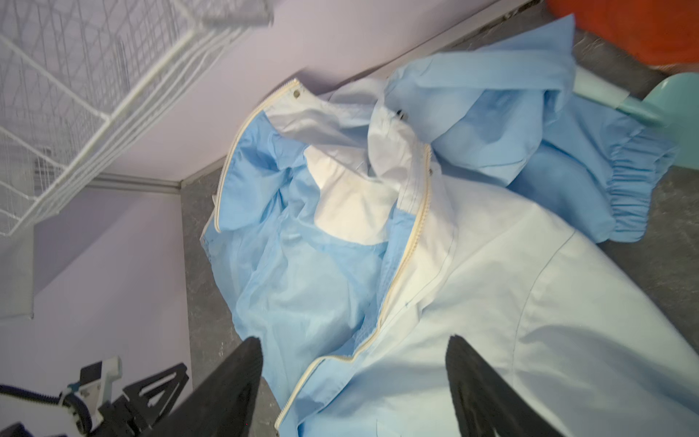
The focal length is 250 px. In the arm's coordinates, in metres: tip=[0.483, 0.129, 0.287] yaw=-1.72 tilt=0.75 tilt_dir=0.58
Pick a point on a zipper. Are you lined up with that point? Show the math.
Zipper: pixel (423, 210)
Spot straight below the gripper: (446, 273)
Error right in the picture ~ -0.012 m
Error up in the picture ~ 0.060 m
Picture right, in the arm's axes = (cos(yaw), sin(yaw)) = (cos(-1.72), sin(-1.72)) = (-0.149, -0.989)
Picture up, in the arm's axes = (-sin(yaw), cos(yaw)) = (0.989, -0.149)
Move = error right * picture right + error up * picture up = -0.012 * (-0.149, -0.989) + 0.060 * (0.989, -0.149) = (0.061, 0.003) m
Goal = tip + move = (0.483, 0.129) + (0.061, 0.003) = (0.544, 0.132) m
Length of the move = sqrt(0.061**2 + 0.003**2) = 0.061 m
Lined up (within 0.02 m)? 0.061 >= 0.02, so no
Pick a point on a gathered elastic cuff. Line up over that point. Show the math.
Gathered elastic cuff: pixel (644, 157)
Spot straight below the gripper: (446, 273)
Error right in the picture ~ 0.172 m
Error up in the picture ~ 0.106 m
Picture right, in the arm's axes = (cos(yaw), sin(yaw)) = (cos(-1.72), sin(-1.72)) = (-0.149, -0.989)
Picture up, in the arm's axes = (-sin(yaw), cos(yaw)) = (0.989, -0.149)
Move = error right * picture right + error up * picture up = 0.172 * (-0.149, -0.989) + 0.106 * (0.989, -0.149) = (0.079, -0.186) m
Goal = tip + move = (0.483, 0.129) + (0.079, -0.186) = (0.562, -0.057) m
Length of the move = sqrt(0.079**2 + (-0.186)**2) = 0.202 m
Lined up before the move (within 0.02 m)? 0.202 >= 0.02, so no
